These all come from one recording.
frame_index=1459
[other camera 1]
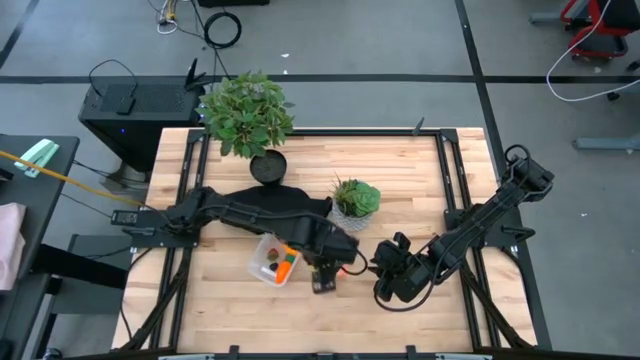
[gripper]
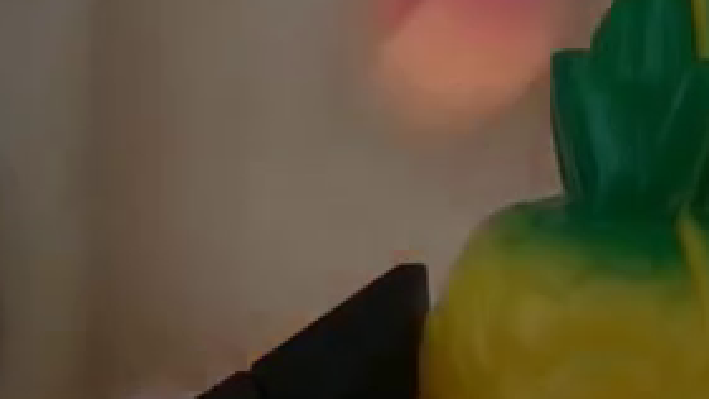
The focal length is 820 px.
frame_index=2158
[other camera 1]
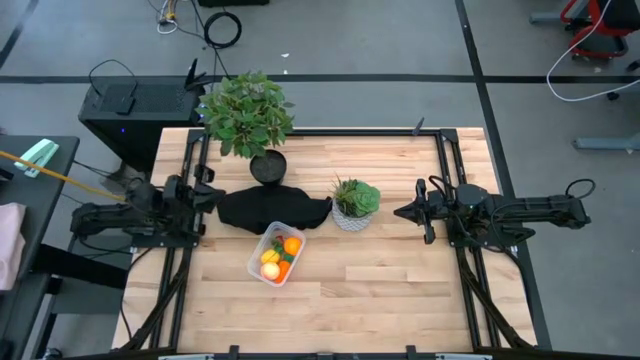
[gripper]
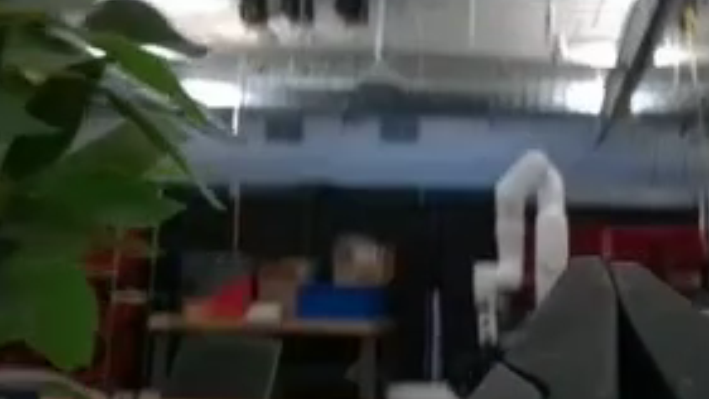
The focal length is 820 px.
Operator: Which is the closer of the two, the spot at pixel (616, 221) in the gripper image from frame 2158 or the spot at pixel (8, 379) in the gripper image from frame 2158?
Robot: Of the spot at pixel (616, 221) in the gripper image from frame 2158 and the spot at pixel (8, 379) in the gripper image from frame 2158, the lower depth value goes to the spot at pixel (8, 379) in the gripper image from frame 2158.
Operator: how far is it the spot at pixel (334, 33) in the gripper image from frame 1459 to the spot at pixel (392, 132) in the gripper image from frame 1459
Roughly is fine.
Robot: Between the spot at pixel (334, 33) in the gripper image from frame 1459 and the spot at pixel (392, 132) in the gripper image from frame 1459, the distance is 32 mm.
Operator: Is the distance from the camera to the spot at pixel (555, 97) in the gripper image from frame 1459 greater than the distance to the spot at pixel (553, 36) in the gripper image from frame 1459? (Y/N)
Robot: N.
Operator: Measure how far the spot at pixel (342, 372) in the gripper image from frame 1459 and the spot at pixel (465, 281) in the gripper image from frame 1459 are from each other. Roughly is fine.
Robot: The 3D distance between the spot at pixel (342, 372) in the gripper image from frame 1459 and the spot at pixel (465, 281) in the gripper image from frame 1459 comes to 19 mm.
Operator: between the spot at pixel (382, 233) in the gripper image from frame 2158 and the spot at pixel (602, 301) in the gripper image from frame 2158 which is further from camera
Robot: In terms of distance to the camera, between the spot at pixel (382, 233) in the gripper image from frame 2158 and the spot at pixel (602, 301) in the gripper image from frame 2158 the larger belongs to the spot at pixel (382, 233) in the gripper image from frame 2158.
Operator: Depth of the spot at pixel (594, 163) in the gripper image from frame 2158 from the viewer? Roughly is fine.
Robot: By my estimate, the spot at pixel (594, 163) in the gripper image from frame 2158 is 5705 mm from the camera.
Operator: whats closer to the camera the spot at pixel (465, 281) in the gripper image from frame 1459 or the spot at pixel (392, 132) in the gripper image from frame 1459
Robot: Out of the spot at pixel (465, 281) in the gripper image from frame 1459 and the spot at pixel (392, 132) in the gripper image from frame 1459, closest to the camera is the spot at pixel (465, 281) in the gripper image from frame 1459.
